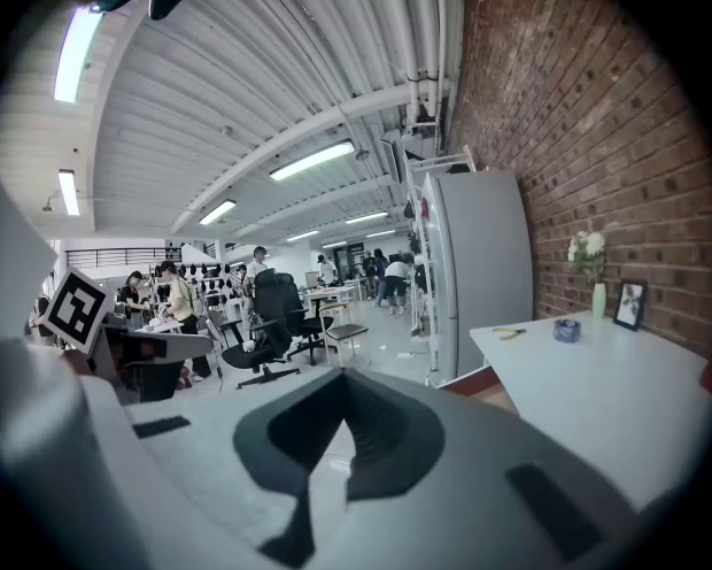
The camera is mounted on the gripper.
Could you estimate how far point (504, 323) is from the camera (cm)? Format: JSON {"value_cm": 83.6}
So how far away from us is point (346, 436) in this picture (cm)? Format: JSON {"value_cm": 95.0}
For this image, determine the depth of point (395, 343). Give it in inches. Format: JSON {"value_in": 86.3}
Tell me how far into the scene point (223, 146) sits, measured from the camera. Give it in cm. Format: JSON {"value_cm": 150.0}
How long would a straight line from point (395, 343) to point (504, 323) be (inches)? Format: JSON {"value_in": 59.0}
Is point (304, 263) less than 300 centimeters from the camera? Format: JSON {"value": false}
